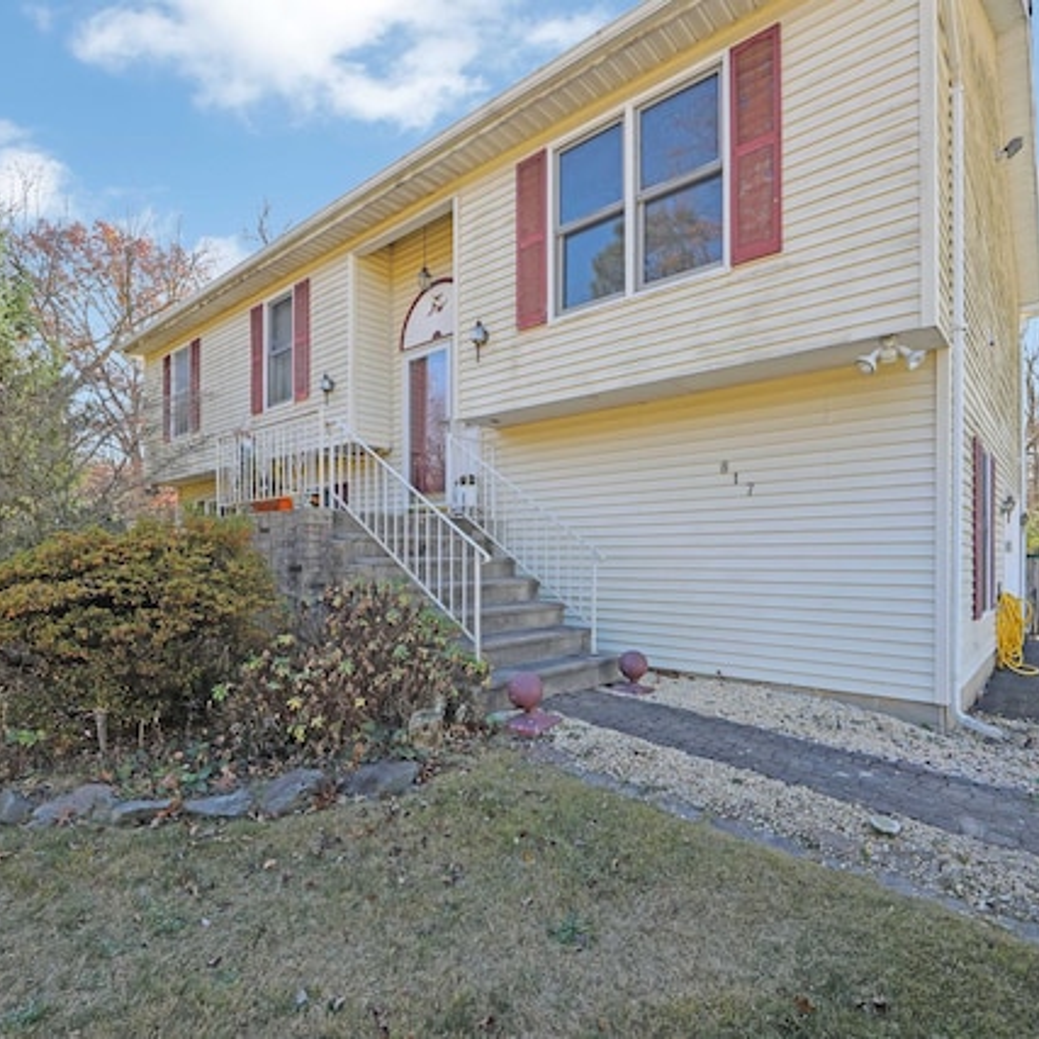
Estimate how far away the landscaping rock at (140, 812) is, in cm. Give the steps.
Opposite edges: (110, 812), (170, 809)
Actual span ≈ 28.6 cm
Span in the image = sqrt((170 - 110)^2 + (812 - 809)^2) = 60 px
Focal length ≈ 700 px
Depth = focal length * actual span / span in the image = 700 * 28.6 / 60 = 333.7 cm
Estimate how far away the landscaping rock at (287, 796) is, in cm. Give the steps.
Opposite edges: (257, 807), (326, 776)
Actual span ≈ 37.7 cm
Span in the image = sqrt((326 - 257)^2 + (807 - 776)^2) = 76 px
Depth = focal length * actual span / span in the image = 700 * 37.7 / 76 = 347.2 cm
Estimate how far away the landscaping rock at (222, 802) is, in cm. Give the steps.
Opposite edges: (182, 810), (253, 797)
Actual span ≈ 34.8 cm
Span in the image = sqrt((253 - 182)^2 + (810 - 797)^2) = 72 px
Depth = focal length * actual span / span in the image = 700 * 34.8 / 72 = 338.3 cm
